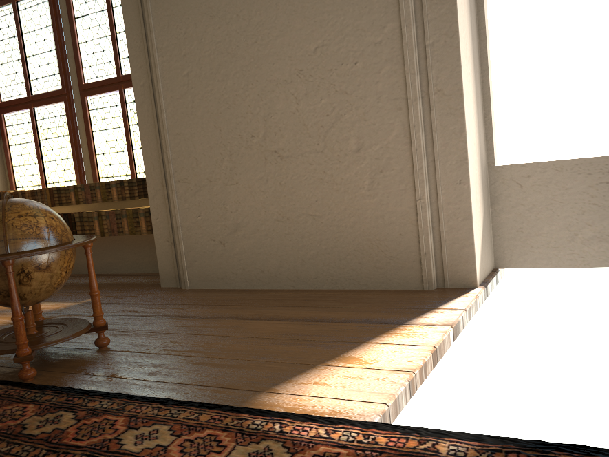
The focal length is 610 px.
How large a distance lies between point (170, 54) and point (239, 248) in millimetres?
2413

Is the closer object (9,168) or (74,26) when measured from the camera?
(74,26)

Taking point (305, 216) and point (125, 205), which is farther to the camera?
point (125, 205)

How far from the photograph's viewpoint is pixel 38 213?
486 centimetres

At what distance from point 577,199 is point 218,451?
486cm

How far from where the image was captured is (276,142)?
672 centimetres

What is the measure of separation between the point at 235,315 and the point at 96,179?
4425 mm

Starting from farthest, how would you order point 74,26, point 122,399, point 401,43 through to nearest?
point 74,26 > point 401,43 > point 122,399

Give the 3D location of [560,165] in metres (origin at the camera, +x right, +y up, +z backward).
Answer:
(2.65, 0.65, -6.40)

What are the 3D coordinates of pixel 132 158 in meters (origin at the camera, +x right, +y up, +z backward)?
(-2.51, 1.02, -8.85)

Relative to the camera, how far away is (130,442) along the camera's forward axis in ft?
10.7

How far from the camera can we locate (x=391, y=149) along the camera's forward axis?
615cm

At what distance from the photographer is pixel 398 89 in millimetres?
6025

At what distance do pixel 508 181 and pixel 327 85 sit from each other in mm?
2211

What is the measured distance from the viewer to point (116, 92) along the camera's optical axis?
889cm

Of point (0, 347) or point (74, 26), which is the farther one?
point (74, 26)

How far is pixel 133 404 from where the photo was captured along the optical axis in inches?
151

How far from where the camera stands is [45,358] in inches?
204

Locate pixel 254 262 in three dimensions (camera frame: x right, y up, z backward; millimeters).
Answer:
(-585, -397, -7086)

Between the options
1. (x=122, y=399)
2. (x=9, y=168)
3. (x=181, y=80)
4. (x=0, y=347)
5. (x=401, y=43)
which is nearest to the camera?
(x=122, y=399)

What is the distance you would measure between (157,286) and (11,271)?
137 inches

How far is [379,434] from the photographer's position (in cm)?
308

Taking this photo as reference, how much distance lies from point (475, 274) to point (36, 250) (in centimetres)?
400
